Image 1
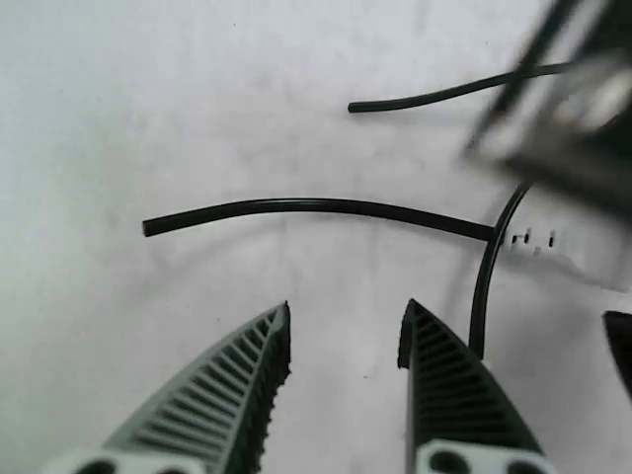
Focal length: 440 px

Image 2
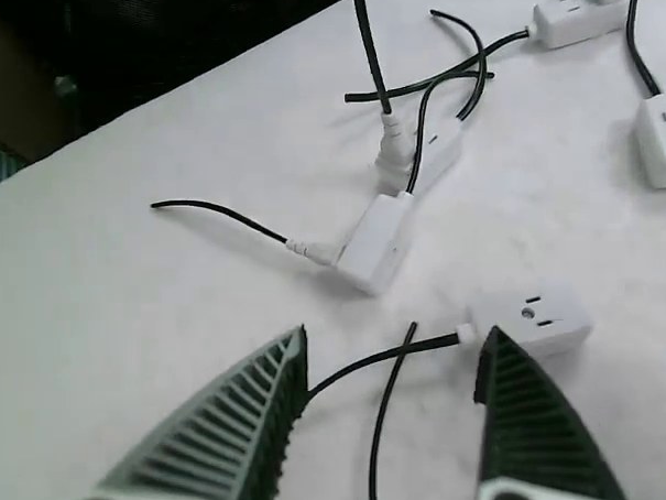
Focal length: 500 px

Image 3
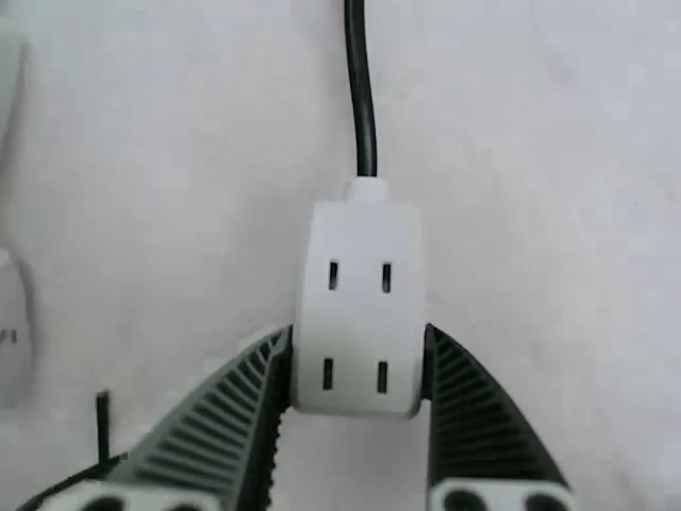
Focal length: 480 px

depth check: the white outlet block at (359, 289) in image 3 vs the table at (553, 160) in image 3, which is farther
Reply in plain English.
I think the table.
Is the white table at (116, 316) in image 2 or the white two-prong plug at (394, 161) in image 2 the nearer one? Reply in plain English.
The white two-prong plug, it seems.
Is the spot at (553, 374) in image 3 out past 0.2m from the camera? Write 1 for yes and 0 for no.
0
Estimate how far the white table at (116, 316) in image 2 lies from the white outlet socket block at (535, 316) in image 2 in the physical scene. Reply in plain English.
Best guess: 0.247m.
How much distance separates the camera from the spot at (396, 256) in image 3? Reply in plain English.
The depth is 0.116m.
